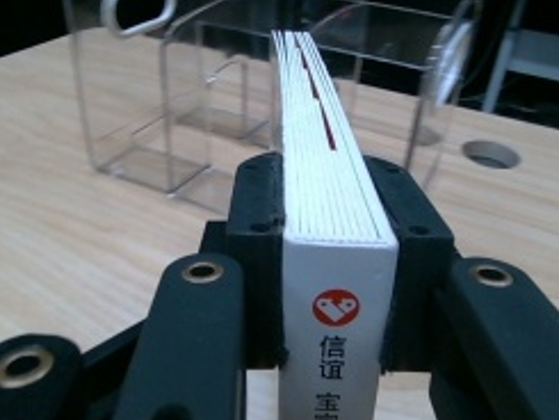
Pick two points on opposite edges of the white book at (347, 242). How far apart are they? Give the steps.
True size: about 1.7 cm
Opposite edges: (284, 243), (395, 242)
Apparent size = sqrt((395 - 284)^2 + (243 - 242)^2) = 111 px
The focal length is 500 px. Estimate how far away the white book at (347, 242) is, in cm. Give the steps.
Distance from the camera = focal length * true size / apparent size = 500 * 1.7 / 111 = 7.7 cm
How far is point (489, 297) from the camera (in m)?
0.07
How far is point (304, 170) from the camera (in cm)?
9.3
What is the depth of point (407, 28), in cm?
35.6
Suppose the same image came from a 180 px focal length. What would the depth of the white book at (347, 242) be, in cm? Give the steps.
Distance from the camera = focal length * true size / apparent size = 180 * 1.7 / 111 = 2.8 cm
